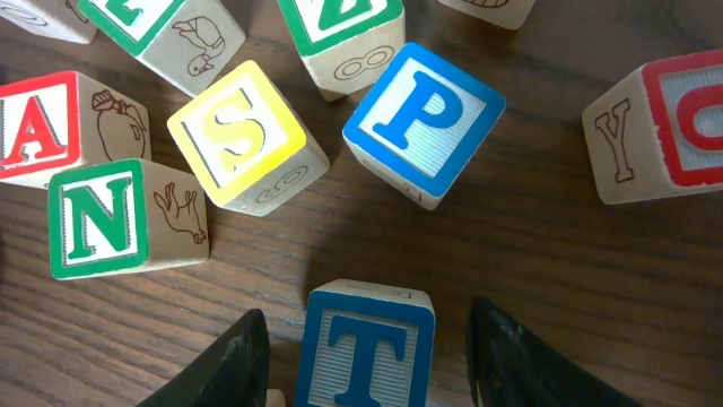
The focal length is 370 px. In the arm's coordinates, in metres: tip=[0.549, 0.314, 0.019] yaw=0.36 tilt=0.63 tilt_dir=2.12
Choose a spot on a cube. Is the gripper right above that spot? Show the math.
Cube: at (427, 113)
Spot straight below the gripper: (357, 336)
Gap right in the picture ≈ 0.019 m
Gap up in the picture ≈ 0.054 m
Picture right, in the arm's axes = (cos(yaw), sin(yaw)) = (cos(0.36), sin(0.36)) = (0.936, 0.352)
Picture up, in the arm's axes = (-sin(yaw), cos(yaw)) = (-0.352, 0.936)
Move = gap right * picture right + gap up * picture up = 0.019 * (0.936, 0.352) + 0.054 * (-0.352, 0.936) = (-0.001, 0.057) m
New position = tip + move = (0.549, 0.314) + (-0.001, 0.057) = (0.548, 0.371) m
Distance to move = sqrt((-0.001)^2 + 0.057^2) = 0.057 m
Lined up (within 0.02 m)? 0.057 >= 0.02, so no
